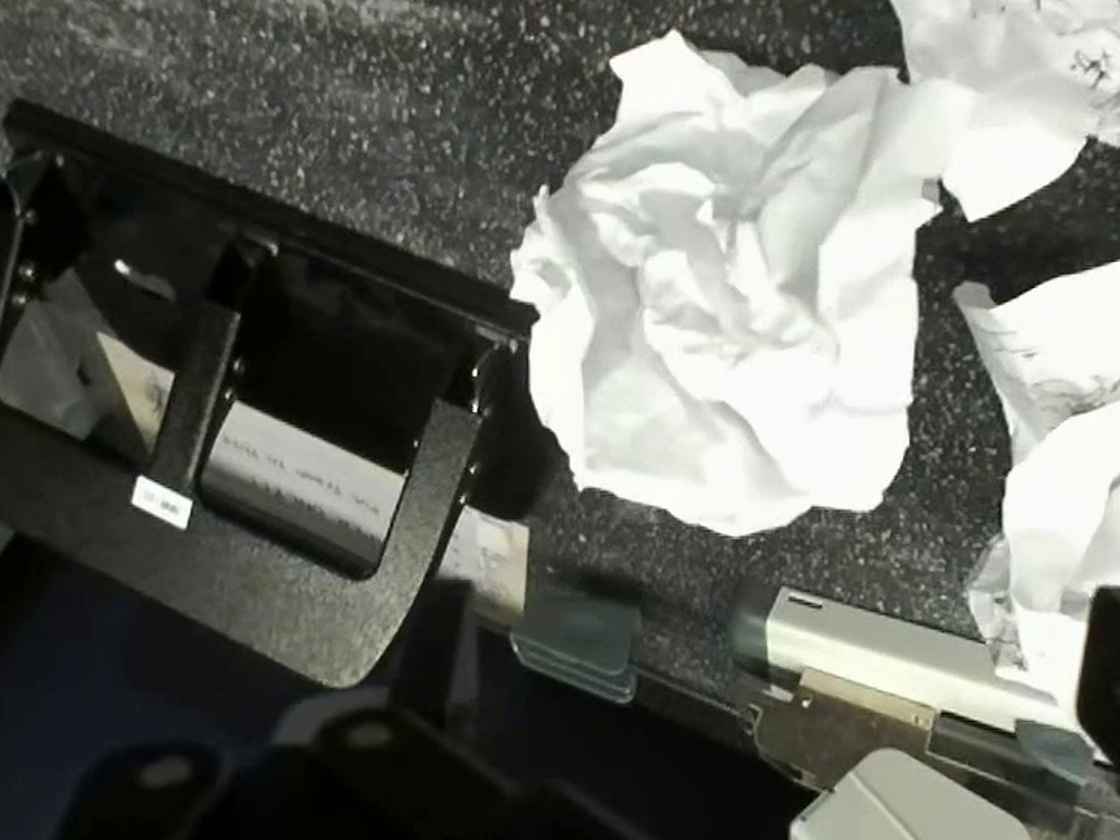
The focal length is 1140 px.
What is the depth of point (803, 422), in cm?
25.6
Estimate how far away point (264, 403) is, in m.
0.563
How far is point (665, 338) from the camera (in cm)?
27.3
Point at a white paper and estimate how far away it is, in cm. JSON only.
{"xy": [772, 267], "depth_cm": 22.4}
